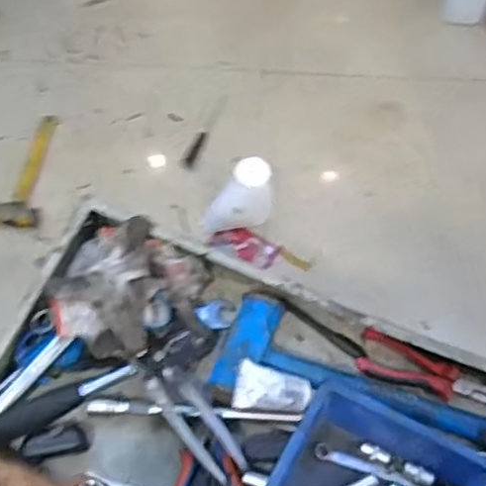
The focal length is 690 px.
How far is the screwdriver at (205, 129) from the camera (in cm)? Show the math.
Edges: (220, 97), (185, 170)
Actual size across the view ~ 20.1 cm
Apparent size = sqrt((220 - 185)**2 + (170 - 97)**2) = 81 px
Depth = focal length * actual size / apparent size = 690 * 20.1 / 81 = 171.2 cm
